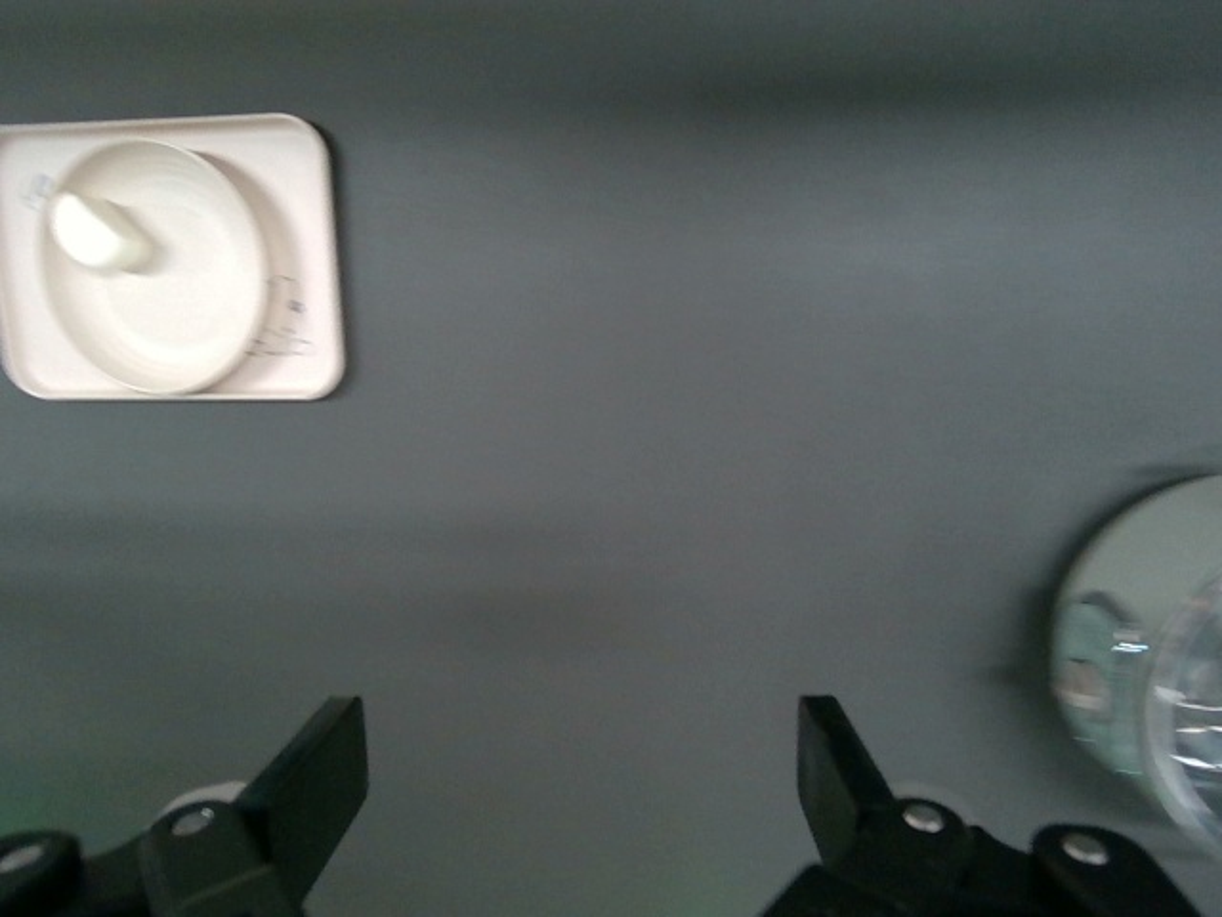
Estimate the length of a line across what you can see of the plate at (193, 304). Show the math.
True size ≈ 20.3 cm
Opposite edges: (153, 140), (153, 392)
Size in pixels = 392 − 140 = 252 px
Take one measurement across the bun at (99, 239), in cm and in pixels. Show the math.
True size ≈ 5.7 cm
Opposite edges: (92, 270), (109, 201)
Size in pixels = √((109 − 92)² + (270 − 201)²) = 71 px
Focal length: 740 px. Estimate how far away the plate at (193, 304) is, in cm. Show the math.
Distance = focal length × true size / size in pixels = 740 × 20.3 / 252 = 59.6 cm
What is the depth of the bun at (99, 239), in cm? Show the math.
Distance = focal length × true size / size in pixels = 740 × 5.7 / 71 = 59.4 cm
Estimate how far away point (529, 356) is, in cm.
58.2
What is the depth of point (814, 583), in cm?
58.9
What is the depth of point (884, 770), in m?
0.611
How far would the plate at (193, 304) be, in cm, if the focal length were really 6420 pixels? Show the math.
Distance = focal length × true size / size in pixels = 6420 × 20.3 / 252 = 517.2 cm
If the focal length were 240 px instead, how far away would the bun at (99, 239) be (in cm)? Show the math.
Distance = focal length × true size / size in pixels = 240 × 5.7 / 71 = 19.3 cm
